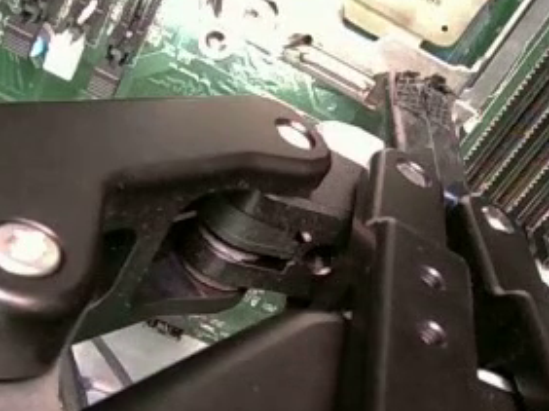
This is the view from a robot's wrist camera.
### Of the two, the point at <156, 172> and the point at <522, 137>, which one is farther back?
The point at <522, 137>.

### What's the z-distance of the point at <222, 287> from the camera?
11.5 cm.

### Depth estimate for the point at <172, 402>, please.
7.2 cm.

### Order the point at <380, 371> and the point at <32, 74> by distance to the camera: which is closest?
The point at <380, 371>.

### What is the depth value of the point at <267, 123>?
11.9 cm.

